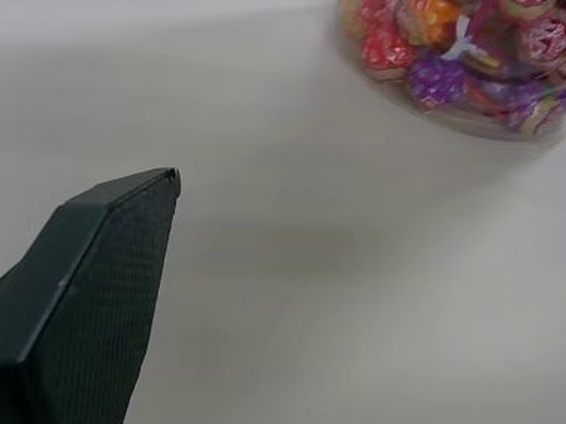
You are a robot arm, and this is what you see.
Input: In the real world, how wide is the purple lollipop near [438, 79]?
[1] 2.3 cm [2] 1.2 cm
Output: [1]
